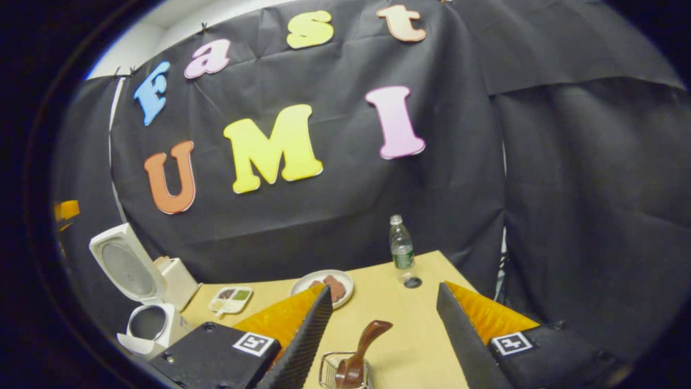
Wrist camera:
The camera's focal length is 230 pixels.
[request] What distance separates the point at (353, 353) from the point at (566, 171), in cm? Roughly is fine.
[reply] Approx. 87 cm.
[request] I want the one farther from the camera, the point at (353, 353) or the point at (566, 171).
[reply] The point at (566, 171).
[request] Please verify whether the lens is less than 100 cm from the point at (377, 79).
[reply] Yes.
